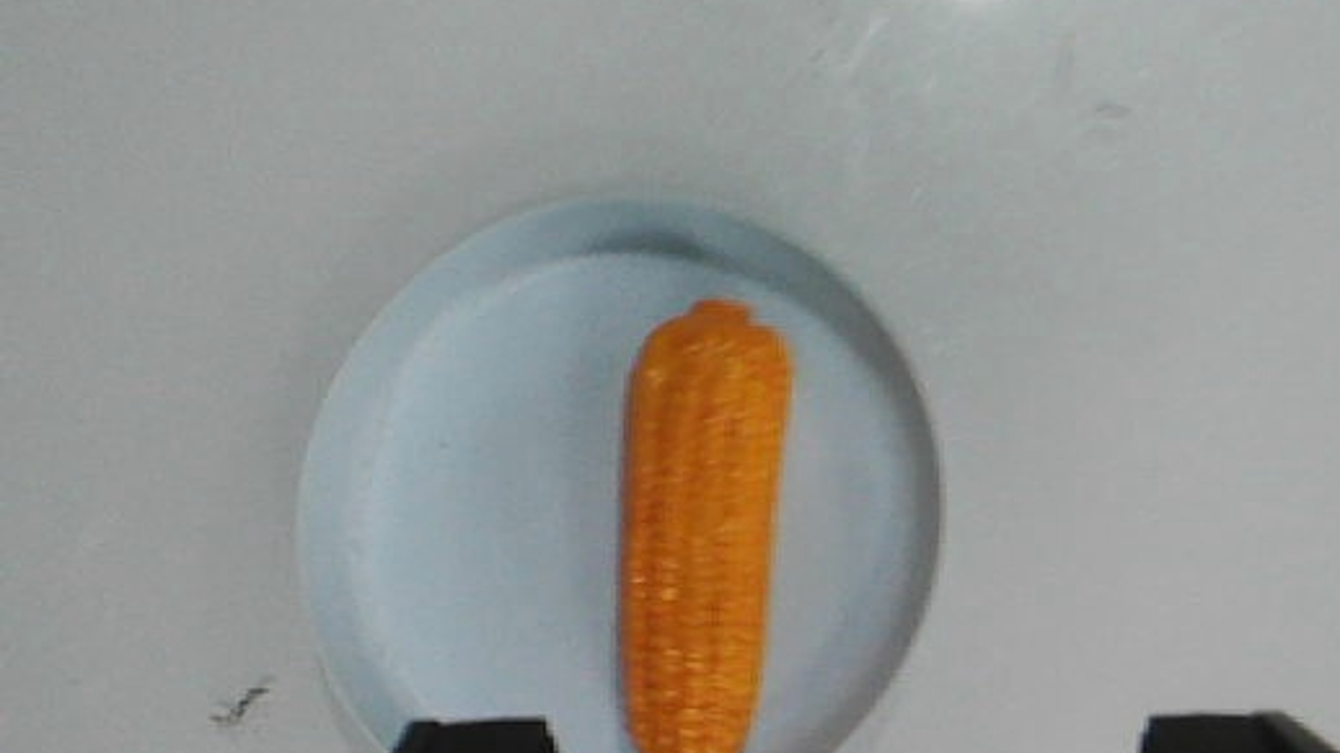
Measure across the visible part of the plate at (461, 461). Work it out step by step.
Actual span ≈ 18.6 cm
Opposite edges: (351, 358), (892, 672)
Span in pixels = sqrt((892 - 351)^2 + (672 - 358)^2) = 626 px
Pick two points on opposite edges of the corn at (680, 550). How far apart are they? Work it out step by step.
Actual span ≈ 3.9 cm
Opposite edges: (624, 545), (768, 559)
Span in pixels = sqrt((768 - 624)^2 + (559 - 545)^2) = 145 px
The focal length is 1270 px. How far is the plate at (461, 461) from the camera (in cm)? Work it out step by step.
Depth = focal length * actual span / span in pixels = 1270 * 18.6 / 626 = 37.7 cm
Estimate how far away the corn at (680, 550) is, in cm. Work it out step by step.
Depth = focal length * actual span / span in pixels = 1270 * 3.9 / 145 = 34.2 cm
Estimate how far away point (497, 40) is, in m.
0.399
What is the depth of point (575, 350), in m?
0.388
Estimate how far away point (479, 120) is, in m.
0.397
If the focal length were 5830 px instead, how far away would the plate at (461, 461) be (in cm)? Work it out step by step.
Depth = focal length * actual span / span in pixels = 5830 * 18.6 / 626 = 173.2 cm
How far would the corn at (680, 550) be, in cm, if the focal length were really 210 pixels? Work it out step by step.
Depth = focal length * actual span / span in pixels = 210 * 3.9 / 145 = 5.6 cm
